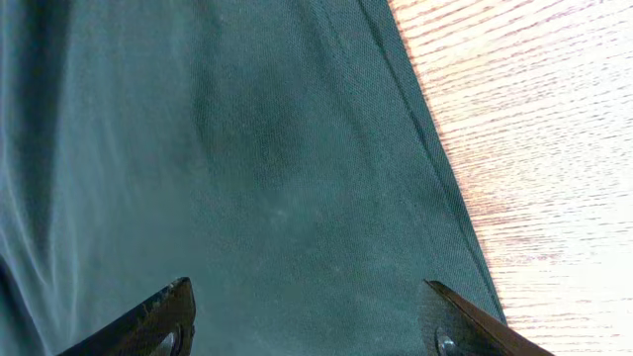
Q1. State the lateral offset of the cloth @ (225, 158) with respect to the gripper tips. Answer in cm. Round it. Just the number. Use signs: + is right.
A1. -5

Q2. Looking down the gripper's axis, how far ahead of the tips is the cloth? Answer in cm. Round it. Just the number.
A2. 10

